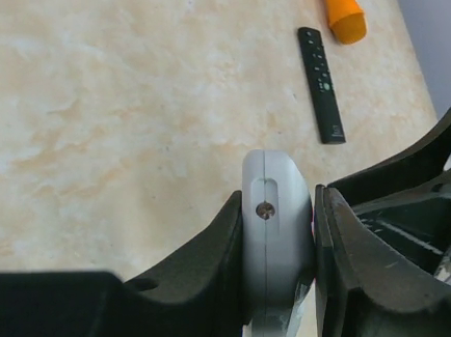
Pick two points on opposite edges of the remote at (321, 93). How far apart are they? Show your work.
Actual span ≈ 15.1 cm
Opposite edges: (307, 27), (333, 143)
Span in pixels = √((333 - 307)² + (143 - 27)²) = 119 px
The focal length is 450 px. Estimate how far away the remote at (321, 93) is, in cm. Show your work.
Distance from the camera = focal length · actual span / span in pixels = 450 · 15.1 / 119 = 57.1 cm
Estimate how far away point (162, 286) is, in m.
0.075
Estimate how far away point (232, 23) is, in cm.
49.0
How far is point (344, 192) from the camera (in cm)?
34.8
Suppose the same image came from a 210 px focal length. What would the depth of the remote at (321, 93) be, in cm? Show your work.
Distance from the camera = focal length · actual span / span in pixels = 210 · 15.1 / 119 = 26.6 cm
